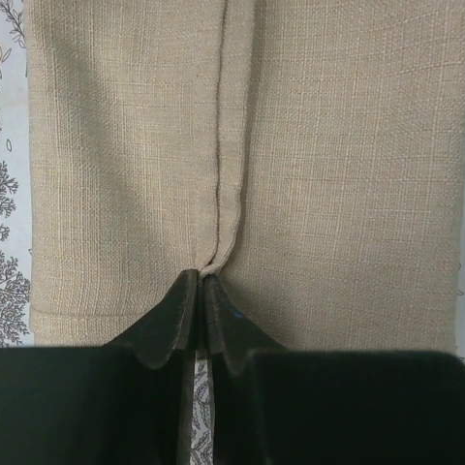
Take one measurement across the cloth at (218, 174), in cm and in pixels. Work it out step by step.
True span ~ 15.7 cm
Endpoints: (31, 174), (462, 174)
Span in the image = 462 - 31 = 431 px
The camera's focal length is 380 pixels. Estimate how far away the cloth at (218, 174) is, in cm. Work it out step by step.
Distance = focal length * true span / span in the image = 380 * 15.7 / 431 = 13.8 cm
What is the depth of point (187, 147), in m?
0.15
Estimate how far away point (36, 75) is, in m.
0.15
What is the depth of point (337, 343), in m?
0.14
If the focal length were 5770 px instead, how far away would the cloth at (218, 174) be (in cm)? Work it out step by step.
Distance = focal length * true span / span in the image = 5770 * 15.7 / 431 = 210.2 cm
